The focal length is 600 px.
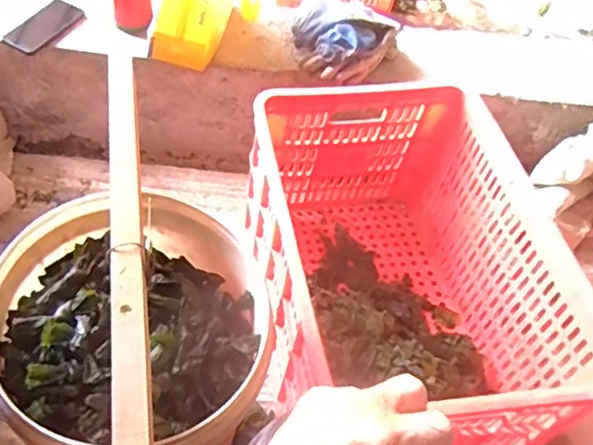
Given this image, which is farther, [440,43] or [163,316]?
[440,43]

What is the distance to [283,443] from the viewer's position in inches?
14.06

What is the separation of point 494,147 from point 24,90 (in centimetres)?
87.1

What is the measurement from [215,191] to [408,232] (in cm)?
37.7

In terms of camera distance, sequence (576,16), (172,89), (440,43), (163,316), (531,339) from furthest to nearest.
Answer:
(576,16), (440,43), (172,89), (531,339), (163,316)

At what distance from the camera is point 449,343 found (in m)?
1.003

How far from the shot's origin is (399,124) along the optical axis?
41.62 inches

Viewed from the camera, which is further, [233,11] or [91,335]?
[233,11]

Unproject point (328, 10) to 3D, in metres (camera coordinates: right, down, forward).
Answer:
(0.055, -0.399, 1.146)

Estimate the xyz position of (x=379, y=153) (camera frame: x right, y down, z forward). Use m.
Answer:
(0.142, -0.122, 1.102)

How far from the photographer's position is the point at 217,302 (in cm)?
69.6

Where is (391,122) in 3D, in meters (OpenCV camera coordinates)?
(0.154, -0.169, 1.046)

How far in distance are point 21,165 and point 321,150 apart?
595 millimetres

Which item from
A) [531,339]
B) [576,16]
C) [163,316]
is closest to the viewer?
[163,316]

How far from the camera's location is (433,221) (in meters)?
1.154

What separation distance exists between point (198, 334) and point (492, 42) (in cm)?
110.5

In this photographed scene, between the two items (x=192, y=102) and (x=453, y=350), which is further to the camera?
(x=192, y=102)

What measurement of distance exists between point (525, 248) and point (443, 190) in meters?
0.239

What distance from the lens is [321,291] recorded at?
1.038 m

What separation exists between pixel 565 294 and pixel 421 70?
585 mm

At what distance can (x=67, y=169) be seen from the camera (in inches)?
45.68

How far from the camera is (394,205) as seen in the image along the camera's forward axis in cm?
122.8

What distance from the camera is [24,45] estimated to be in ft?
3.444
